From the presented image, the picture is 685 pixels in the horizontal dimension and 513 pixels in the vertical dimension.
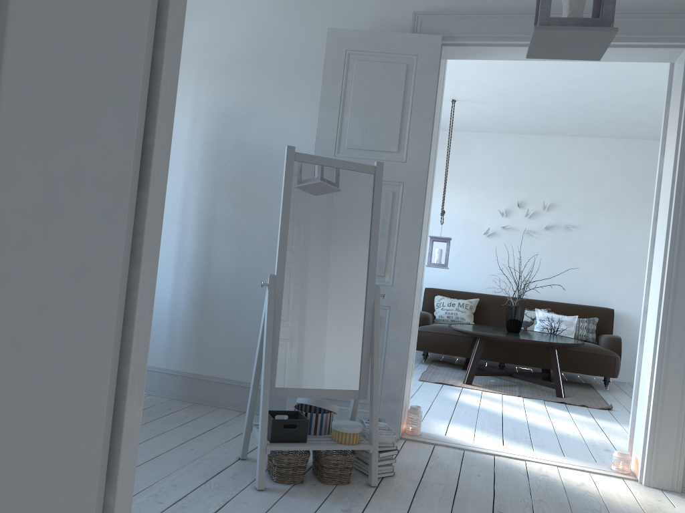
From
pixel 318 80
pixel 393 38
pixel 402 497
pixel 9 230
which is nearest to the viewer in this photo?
pixel 9 230

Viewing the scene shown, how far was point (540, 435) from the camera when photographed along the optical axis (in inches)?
155

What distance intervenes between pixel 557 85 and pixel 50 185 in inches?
215

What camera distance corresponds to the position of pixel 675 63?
331cm

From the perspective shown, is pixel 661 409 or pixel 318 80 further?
pixel 318 80

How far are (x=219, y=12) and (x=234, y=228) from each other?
1421 mm

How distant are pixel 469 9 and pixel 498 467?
102 inches

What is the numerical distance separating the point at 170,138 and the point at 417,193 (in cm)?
266

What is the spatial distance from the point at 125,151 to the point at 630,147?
7.22 metres

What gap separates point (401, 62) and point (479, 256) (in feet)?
13.8

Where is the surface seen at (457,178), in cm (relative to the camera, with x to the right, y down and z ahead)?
(143, -110, 737)

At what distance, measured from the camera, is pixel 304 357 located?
2.69 meters

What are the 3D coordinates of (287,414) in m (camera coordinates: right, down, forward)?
(-0.25, 0.68, 2.73)

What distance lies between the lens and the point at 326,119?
3.45 meters

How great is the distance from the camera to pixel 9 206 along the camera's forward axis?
1.89 feet

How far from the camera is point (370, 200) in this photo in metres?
2.86

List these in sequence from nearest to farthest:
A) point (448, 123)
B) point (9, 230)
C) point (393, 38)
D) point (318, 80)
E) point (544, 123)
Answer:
1. point (9, 230)
2. point (393, 38)
3. point (318, 80)
4. point (544, 123)
5. point (448, 123)

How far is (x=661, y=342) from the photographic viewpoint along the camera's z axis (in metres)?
3.09

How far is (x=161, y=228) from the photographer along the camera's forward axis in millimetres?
830

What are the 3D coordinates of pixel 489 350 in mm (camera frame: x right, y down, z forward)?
(1548, 876, 6252)

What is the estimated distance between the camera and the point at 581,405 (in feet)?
16.6

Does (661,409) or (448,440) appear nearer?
(661,409)

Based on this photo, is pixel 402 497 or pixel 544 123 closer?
pixel 402 497
